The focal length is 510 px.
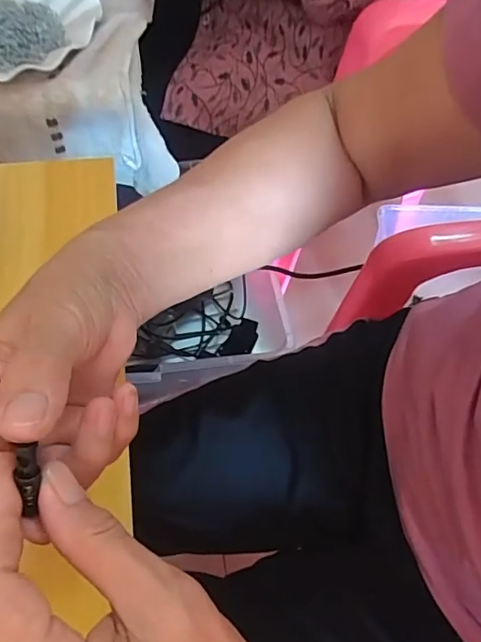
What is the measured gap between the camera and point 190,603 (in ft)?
0.514

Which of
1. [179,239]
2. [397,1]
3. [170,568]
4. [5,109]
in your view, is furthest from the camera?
[397,1]

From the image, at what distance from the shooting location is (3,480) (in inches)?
6.24

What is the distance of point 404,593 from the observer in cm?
37.6

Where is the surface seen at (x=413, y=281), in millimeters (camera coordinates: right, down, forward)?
(151, -30, 488)

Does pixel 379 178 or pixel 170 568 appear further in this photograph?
pixel 379 178

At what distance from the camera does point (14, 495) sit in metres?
0.156

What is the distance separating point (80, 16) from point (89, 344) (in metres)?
0.478

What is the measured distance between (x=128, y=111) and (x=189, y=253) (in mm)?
290

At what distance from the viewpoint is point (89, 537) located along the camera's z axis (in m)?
0.159

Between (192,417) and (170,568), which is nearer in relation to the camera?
(170,568)

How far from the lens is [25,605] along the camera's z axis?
132 millimetres

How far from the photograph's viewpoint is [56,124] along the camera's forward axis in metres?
0.522

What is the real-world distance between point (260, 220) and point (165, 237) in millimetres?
68

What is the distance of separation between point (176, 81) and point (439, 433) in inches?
21.10

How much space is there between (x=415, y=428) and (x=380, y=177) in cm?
17.3

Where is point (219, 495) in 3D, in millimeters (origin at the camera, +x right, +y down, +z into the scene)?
(-20, 150, 417)

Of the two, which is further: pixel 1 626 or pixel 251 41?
pixel 251 41

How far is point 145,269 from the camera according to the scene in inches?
10.76

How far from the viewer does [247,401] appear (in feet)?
1.458

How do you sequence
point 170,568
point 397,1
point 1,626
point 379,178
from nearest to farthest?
point 1,626
point 170,568
point 379,178
point 397,1

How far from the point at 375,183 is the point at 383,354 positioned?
15.6cm

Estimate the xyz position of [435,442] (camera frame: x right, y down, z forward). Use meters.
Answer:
(0.128, 0.085, 0.353)
